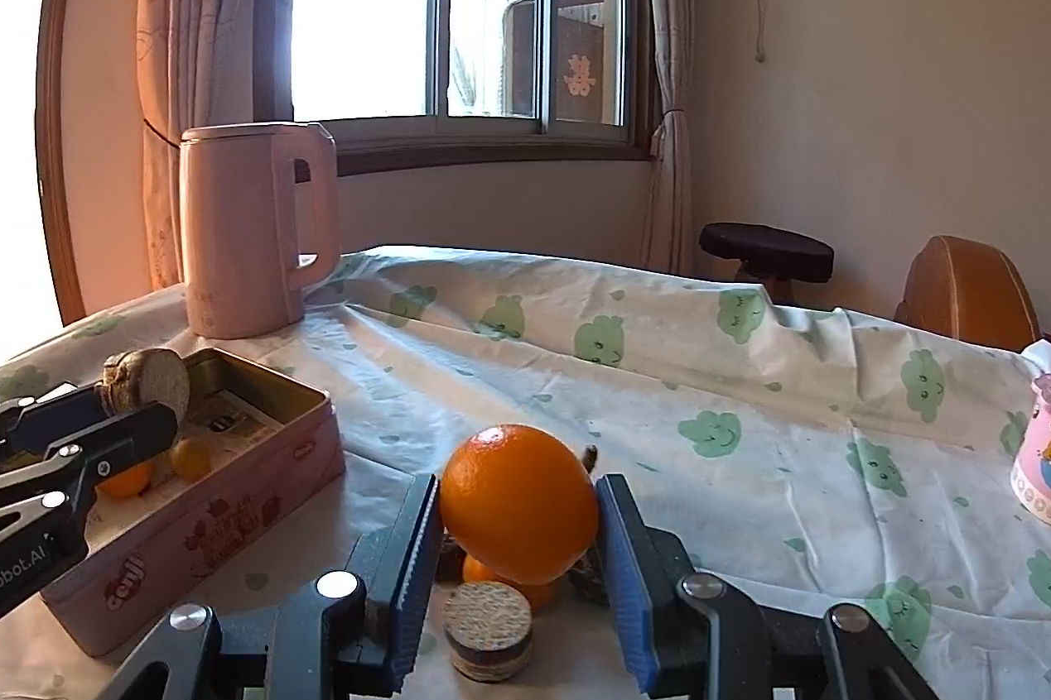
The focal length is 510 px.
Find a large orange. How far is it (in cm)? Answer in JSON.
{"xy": [515, 493], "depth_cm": 10.2}
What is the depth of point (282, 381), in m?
0.29
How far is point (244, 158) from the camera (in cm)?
40.6
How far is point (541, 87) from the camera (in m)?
1.74
